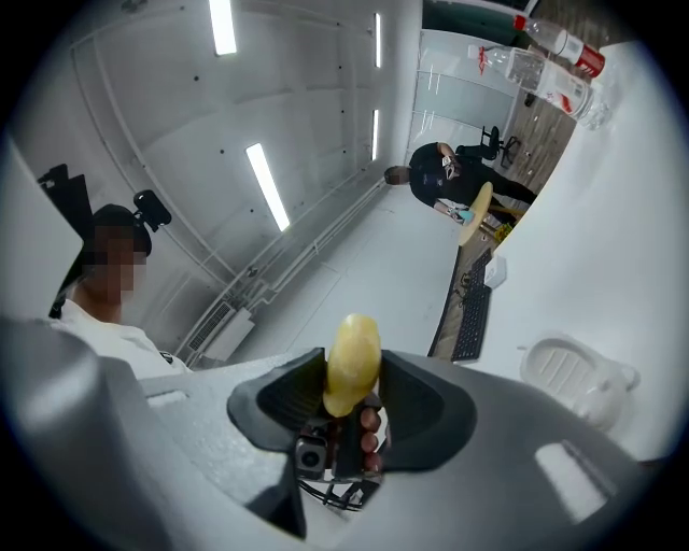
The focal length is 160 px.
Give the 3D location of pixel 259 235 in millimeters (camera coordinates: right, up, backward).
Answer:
(-1665, 677, -2739)

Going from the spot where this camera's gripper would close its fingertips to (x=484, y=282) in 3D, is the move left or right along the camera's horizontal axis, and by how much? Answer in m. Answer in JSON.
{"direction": "right", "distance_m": 0.425}

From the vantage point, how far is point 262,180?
1.514 m

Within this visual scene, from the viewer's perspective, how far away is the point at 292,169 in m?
2.673

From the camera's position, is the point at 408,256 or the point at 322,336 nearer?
the point at 322,336

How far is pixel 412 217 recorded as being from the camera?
4.076 m

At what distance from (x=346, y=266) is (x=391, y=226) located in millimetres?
1632

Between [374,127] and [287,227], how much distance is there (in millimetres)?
2999

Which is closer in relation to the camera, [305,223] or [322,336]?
[322,336]

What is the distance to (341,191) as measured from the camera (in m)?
4.100

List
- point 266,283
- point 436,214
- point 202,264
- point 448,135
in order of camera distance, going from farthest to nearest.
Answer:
point 436,214
point 448,135
point 266,283
point 202,264

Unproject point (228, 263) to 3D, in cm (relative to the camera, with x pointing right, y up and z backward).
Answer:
(-205.9, 14.5, -238.0)

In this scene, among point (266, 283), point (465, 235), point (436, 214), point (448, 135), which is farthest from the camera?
point (436, 214)

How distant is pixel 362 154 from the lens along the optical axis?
3.962 meters

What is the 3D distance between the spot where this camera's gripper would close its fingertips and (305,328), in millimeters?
2804

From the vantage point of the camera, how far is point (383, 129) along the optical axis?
3.656 meters

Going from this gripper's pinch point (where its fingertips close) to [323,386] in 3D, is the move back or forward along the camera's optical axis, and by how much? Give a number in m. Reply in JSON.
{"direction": "back", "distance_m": 0.026}

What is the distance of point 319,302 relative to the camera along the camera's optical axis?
2.891 m

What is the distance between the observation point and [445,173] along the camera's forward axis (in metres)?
1.179

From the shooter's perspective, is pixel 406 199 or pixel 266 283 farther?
pixel 406 199

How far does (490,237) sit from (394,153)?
4.442m

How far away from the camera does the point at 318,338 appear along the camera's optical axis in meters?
2.557

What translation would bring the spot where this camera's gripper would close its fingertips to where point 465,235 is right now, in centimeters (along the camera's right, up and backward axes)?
(96.9, 35.7, -105.8)

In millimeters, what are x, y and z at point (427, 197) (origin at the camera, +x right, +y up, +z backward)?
(743, 707, -1378)

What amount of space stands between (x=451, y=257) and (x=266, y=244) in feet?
13.193

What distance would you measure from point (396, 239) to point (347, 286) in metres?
1.670

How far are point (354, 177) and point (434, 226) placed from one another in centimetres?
255.7
